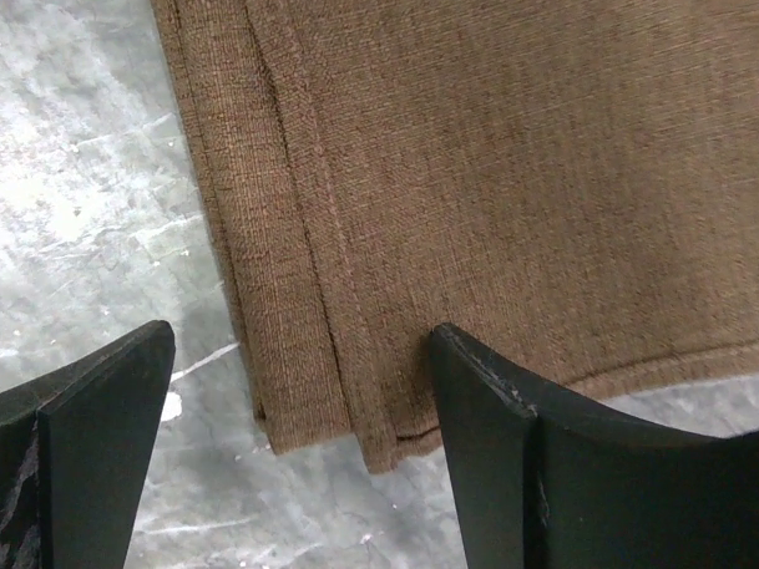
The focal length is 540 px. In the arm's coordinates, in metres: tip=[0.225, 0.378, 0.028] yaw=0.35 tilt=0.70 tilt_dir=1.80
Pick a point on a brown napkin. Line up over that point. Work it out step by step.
Brown napkin: at (519, 152)
Going straight down, the gripper lands at: (300, 335)
Gap right in the image ≈ 0.064 m
Gap up in the image ≈ 0.049 m
Image right, in the arm's axes = (cos(yaw), sin(yaw)) = (cos(0.35), sin(0.35)) = (0.939, 0.343)
Image up, in the arm's axes = (-sin(yaw), cos(yaw)) = (-0.343, 0.939)
Move = gap right * image right + gap up * image up = 0.064 * (0.939, 0.343) + 0.049 * (-0.343, 0.939) = (0.043, 0.068) m
Goal = tip + move = (0.225, 0.378) + (0.043, 0.068) = (0.268, 0.446) m
Length of the move = sqrt(0.043^2 + 0.068^2) = 0.080 m
Lined up to begin with (within 0.02 m)? 0.080 >= 0.02, so no
